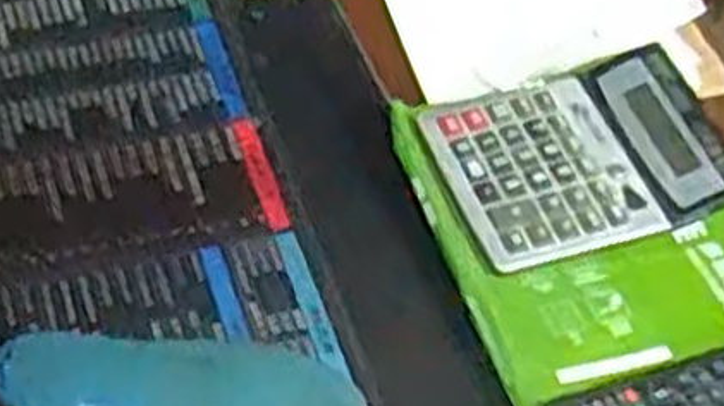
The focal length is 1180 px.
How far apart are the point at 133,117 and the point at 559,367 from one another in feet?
1.139

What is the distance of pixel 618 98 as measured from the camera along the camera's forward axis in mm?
886

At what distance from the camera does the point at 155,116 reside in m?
0.864

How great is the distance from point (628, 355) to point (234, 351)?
25.1 cm

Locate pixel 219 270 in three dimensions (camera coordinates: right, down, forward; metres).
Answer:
(-0.096, 0.045, 0.789)

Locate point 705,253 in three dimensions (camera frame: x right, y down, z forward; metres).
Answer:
(0.229, 0.036, 0.847)

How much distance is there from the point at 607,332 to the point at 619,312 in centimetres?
2.0

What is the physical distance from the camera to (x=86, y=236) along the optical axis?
2.593 ft

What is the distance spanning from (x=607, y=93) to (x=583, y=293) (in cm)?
16.1

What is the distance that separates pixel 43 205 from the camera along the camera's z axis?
30.99 inches

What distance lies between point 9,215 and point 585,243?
0.387 meters

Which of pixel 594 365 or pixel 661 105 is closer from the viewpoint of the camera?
pixel 594 365

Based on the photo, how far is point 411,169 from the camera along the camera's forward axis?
83.6 cm

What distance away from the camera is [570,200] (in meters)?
0.832

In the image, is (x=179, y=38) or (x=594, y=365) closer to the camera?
(x=594, y=365)

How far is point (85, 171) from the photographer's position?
819 millimetres

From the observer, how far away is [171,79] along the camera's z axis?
0.885 metres

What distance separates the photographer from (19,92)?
848mm

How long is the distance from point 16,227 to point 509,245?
0.331m

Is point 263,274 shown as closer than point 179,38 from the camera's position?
Yes

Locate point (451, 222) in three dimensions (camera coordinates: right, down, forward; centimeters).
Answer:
(5.8, 1.4, 81.4)
